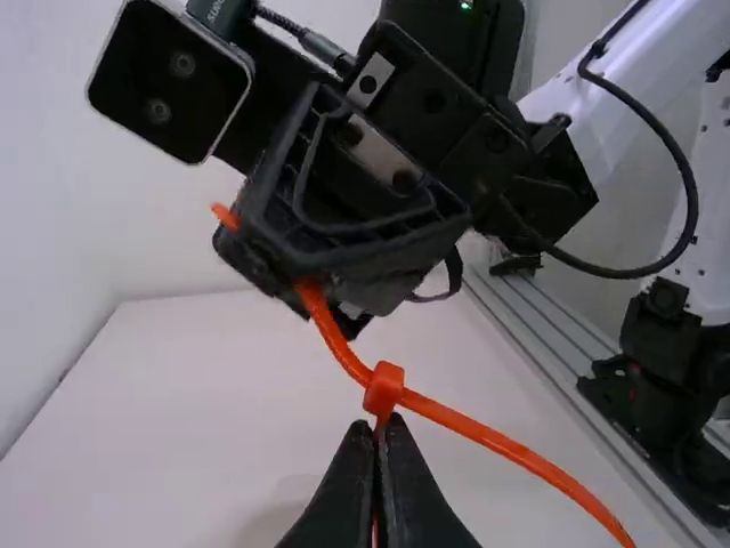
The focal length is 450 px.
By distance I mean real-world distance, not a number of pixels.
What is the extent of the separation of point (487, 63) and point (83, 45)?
2.533 feet

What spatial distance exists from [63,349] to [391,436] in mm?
772

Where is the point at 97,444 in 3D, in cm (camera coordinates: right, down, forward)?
(-32.9, 19.7, 52.2)

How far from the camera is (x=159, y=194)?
2.713ft

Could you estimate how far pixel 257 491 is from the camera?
458 mm

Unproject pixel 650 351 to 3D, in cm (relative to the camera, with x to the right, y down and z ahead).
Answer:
(25.4, 6.7, 40.6)

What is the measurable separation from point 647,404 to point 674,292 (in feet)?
0.409

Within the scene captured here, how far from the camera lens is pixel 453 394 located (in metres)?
0.597

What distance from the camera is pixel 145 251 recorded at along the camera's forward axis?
867 millimetres

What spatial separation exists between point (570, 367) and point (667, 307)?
22.2 centimetres

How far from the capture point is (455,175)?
156 mm

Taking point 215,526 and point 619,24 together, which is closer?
point 619,24

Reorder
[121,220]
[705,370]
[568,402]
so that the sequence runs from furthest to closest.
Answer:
[121,220], [568,402], [705,370]

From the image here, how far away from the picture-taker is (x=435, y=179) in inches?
5.63

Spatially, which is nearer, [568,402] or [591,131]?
[591,131]

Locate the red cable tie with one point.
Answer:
(384, 389)

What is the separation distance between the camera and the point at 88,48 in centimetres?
71.7

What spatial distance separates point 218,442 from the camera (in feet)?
1.711
